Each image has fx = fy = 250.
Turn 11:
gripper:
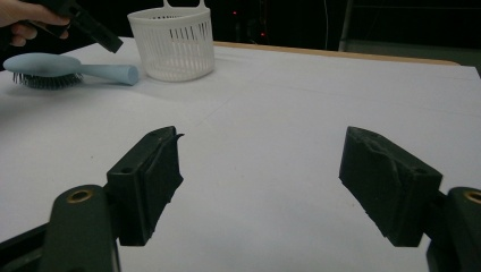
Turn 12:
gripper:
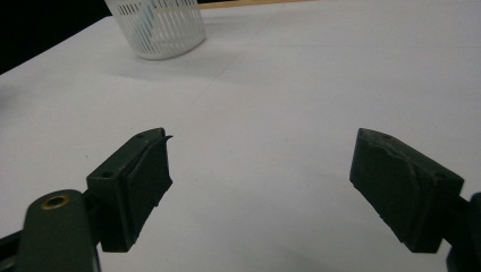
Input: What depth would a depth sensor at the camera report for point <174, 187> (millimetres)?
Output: 185 millimeters
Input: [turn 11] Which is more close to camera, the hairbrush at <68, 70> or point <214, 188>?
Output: point <214, 188>
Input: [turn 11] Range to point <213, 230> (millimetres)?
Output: 167 millimeters
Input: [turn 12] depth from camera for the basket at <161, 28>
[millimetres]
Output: 324 millimeters
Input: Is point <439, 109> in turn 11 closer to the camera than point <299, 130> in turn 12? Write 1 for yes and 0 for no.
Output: 0
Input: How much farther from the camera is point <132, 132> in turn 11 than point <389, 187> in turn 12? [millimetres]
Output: 198 millimeters
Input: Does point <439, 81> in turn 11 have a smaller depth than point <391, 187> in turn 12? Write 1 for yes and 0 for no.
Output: 0
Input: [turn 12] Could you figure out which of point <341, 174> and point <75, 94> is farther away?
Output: point <75, 94>
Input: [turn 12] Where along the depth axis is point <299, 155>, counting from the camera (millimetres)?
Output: 179 millimeters
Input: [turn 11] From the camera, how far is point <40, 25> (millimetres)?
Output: 328 millimeters
